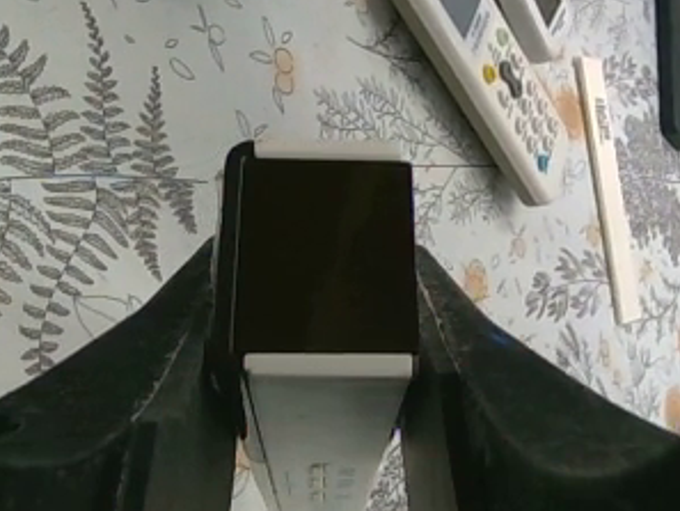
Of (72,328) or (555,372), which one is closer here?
(555,372)

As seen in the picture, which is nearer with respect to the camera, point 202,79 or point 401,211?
point 401,211

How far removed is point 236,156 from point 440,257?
263mm

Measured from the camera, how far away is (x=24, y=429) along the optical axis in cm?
7.5

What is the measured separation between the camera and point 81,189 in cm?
23.1

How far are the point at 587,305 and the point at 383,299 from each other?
0.39 meters

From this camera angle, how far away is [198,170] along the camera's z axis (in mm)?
264

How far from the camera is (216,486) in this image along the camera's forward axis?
0.355 ft

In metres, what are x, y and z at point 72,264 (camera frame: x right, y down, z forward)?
(-0.067, 0.002, 0.227)

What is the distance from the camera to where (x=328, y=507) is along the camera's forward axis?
173 millimetres

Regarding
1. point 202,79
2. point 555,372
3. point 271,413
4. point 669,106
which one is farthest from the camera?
point 669,106

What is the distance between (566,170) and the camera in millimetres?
475

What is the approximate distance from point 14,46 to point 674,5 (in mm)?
550

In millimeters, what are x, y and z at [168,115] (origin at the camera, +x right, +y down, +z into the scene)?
(-50, -41, 257)

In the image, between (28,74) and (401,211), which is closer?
(401,211)

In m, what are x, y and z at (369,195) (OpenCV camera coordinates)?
(0.003, -0.007, 0.105)

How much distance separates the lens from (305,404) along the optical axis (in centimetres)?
10.8

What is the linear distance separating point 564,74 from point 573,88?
0.01m

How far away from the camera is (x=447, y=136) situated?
0.38 meters

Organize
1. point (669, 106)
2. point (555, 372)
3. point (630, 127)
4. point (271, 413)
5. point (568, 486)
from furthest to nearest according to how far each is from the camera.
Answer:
point (669, 106) > point (630, 127) > point (271, 413) > point (555, 372) > point (568, 486)

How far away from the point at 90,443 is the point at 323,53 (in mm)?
263

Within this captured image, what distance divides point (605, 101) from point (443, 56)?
0.665ft

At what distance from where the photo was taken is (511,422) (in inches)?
3.05
